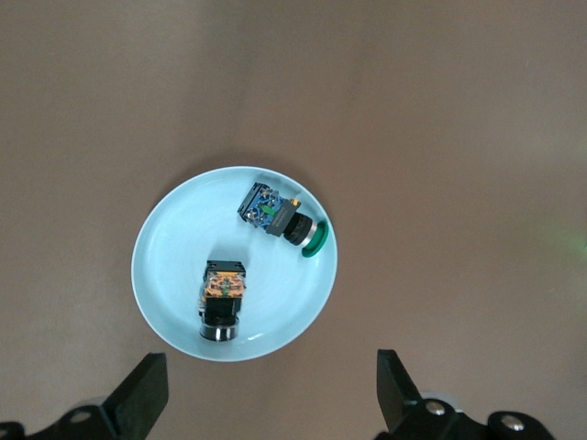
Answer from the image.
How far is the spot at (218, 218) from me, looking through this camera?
32.0cm.
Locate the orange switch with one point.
(223, 300)
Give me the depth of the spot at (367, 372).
41.5cm.
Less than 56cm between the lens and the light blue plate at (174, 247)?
Yes.
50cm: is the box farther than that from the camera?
Box not found.
